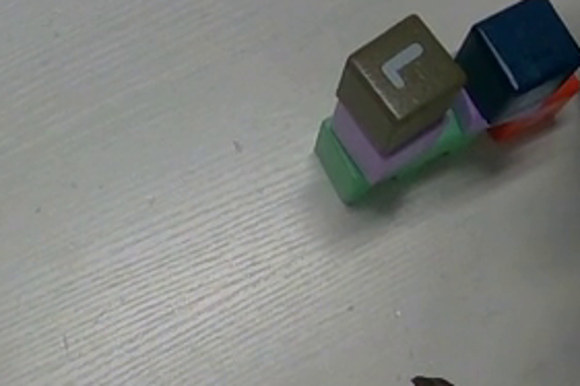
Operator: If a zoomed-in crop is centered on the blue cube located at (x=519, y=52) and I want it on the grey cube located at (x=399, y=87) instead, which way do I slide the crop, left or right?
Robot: Left
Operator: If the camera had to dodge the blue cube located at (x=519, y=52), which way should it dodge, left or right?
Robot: Left
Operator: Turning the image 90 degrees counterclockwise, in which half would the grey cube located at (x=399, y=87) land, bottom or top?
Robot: Top
